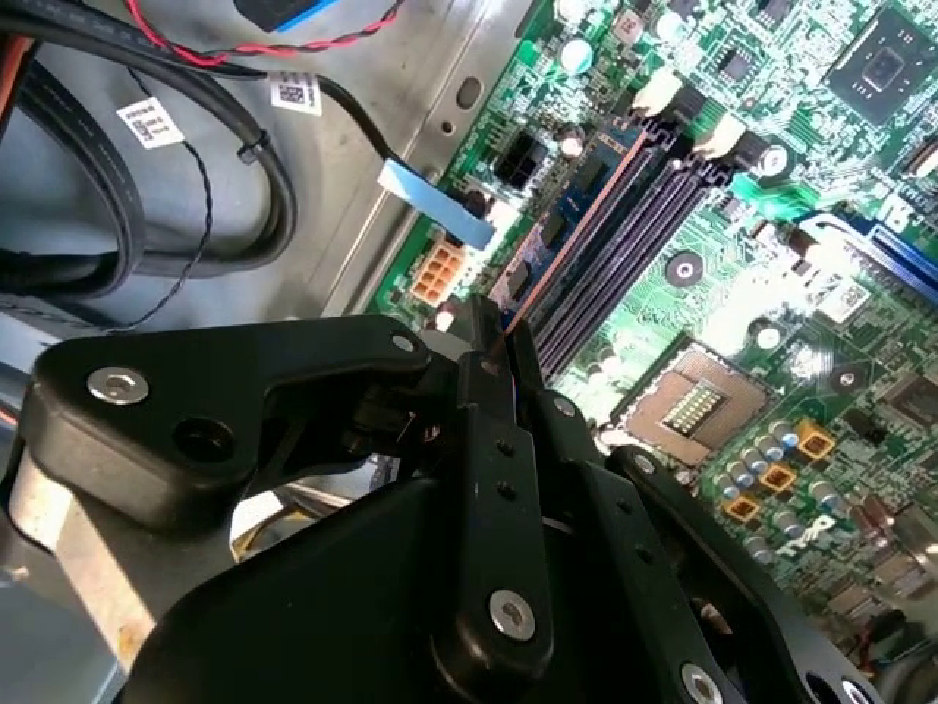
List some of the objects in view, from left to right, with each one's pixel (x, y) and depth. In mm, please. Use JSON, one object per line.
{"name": "thick black cable", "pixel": [41, 96], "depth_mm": 143}
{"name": "thick black cable", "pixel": [276, 235], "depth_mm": 191}
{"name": "thick black cable", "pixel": [329, 87], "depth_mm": 164}
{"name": "blue RAM module", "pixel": [586, 188], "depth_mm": 167}
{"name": "green computer motherboard", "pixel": [715, 238], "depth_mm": 180}

